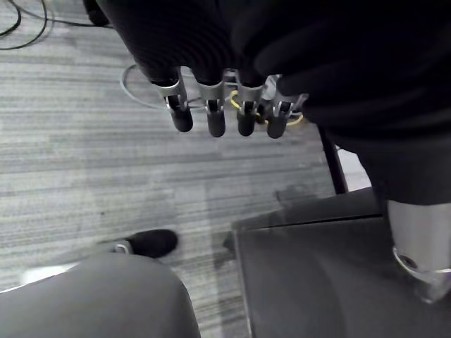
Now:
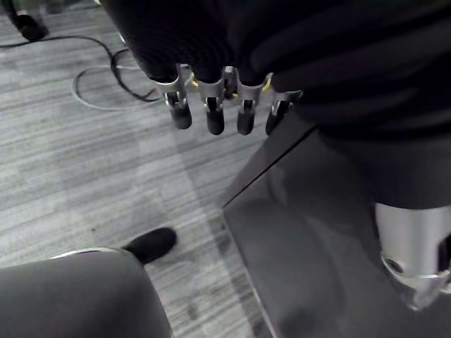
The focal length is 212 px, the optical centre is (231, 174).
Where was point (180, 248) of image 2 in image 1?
[178, 254]
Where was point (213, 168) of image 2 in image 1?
[229, 185]
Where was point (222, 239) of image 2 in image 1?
[220, 256]
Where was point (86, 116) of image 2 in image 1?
[126, 106]
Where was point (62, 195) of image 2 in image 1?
[83, 173]
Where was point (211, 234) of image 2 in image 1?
[211, 249]
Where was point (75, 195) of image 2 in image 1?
[94, 176]
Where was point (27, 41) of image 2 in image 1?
[91, 24]
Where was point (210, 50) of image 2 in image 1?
on the gripper
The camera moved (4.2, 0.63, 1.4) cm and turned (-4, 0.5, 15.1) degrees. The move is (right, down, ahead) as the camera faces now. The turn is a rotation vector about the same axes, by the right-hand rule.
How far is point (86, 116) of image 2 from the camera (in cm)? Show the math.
Same point in image 1: (126, 106)
Lens distortion: small
Corrected for the turn = (126, 106) rotated by (4, -0.5, -15.1) degrees = (105, 120)
Disparity in x = 105 - 86 = 19 px
Pixels from centre = 105 - 231 = -126 px
Depth = (focal length * move right - pixels from centre * move ahead) / disparity = (212 * 4.2 - (-126) * 1.4) / 19 = (890.4 - (-176.4)) / 19 = 1066.8 / 19 = 56.1 cm
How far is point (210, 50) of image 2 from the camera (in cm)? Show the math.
Same point in image 1: it moves with the camera, so can't triangulate
Estimated depth: about 7.0 cm
